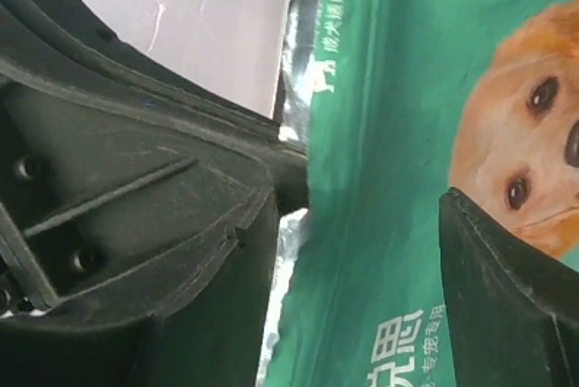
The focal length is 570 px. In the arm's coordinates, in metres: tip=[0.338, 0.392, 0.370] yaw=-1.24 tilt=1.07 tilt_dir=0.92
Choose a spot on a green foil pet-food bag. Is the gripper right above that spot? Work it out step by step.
Green foil pet-food bag: pixel (505, 62)
Going straight down, the gripper lands at: (520, 174)
Offset right in the picture ~ 0.006 m (as if seen from straight overhead; perspective puts the point's pixel left of the landing spot)
Offset up in the picture ~ 0.039 m
Picture right, in the arm's axes = (cos(yaw), sin(yaw)) = (cos(-1.24), sin(-1.24)) = (0.325, -0.946)
Picture up, in the arm's axes = (-sin(yaw), cos(yaw)) = (0.946, 0.325)
Move = offset right * picture right + offset up * picture up = 0.006 * (0.325, -0.946) + 0.039 * (0.946, 0.325) = (0.039, 0.007) m
New position = tip + move = (0.338, 0.392) + (0.039, 0.007) = (0.377, 0.399) m
Length of the move = sqrt(0.039**2 + 0.007**2) = 0.040 m
Lined up (within 0.02 m)? 0.040 >= 0.02, so no
